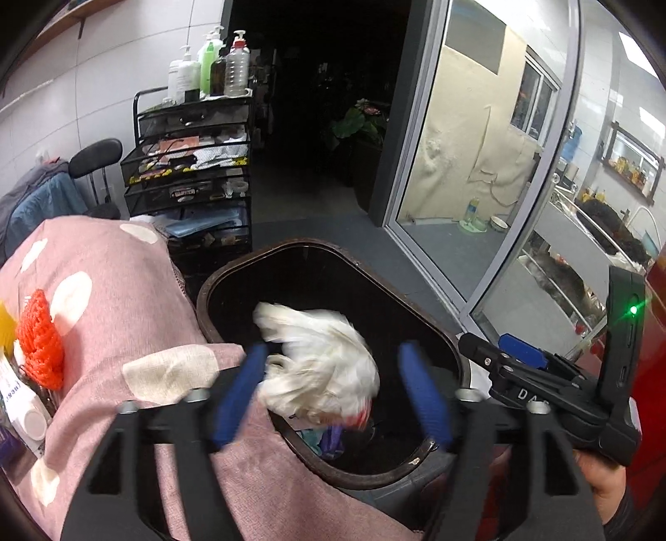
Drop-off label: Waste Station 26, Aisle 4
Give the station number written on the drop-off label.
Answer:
Station 26
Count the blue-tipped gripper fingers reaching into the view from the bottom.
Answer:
There are two blue-tipped gripper fingers.
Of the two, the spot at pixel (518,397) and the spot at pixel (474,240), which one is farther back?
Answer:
The spot at pixel (474,240) is more distant.
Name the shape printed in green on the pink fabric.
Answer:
The spots are cream, not green.
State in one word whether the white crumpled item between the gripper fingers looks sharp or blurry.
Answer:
Blurry
